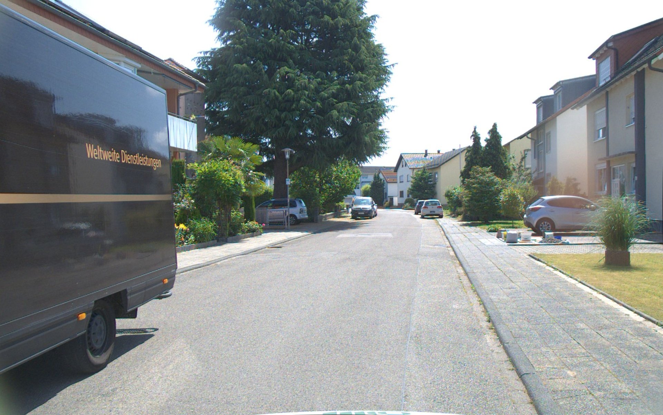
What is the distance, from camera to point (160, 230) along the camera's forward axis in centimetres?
647

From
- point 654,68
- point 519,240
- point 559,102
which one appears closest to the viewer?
point 519,240

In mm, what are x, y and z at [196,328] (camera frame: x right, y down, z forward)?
(-1716, 1441, 6819)

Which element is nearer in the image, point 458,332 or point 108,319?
point 108,319

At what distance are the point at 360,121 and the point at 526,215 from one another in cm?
1392

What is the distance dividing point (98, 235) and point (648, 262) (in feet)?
37.3

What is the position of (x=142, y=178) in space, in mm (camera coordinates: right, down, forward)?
(-2076, -263, 5957)

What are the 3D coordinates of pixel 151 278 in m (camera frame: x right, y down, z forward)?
(-2.01, 0.77, 6.05)

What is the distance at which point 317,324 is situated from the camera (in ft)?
23.0

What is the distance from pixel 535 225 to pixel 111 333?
1948 centimetres

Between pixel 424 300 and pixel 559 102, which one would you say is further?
pixel 559 102

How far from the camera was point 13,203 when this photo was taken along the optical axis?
3.84m

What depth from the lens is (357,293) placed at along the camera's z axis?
9.30 m

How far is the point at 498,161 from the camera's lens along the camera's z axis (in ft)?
163

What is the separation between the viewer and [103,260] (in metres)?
4.95

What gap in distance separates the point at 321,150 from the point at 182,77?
415 inches

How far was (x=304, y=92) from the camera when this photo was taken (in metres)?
31.8

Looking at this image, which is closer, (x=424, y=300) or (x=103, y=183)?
(x=103, y=183)

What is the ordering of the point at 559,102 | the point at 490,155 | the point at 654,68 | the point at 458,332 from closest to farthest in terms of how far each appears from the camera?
the point at 458,332 < the point at 654,68 < the point at 559,102 < the point at 490,155

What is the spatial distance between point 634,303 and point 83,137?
23.2 ft

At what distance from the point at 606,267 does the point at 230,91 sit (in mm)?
25839

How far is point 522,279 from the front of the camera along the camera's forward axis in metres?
10.4

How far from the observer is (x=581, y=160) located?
1445 inches
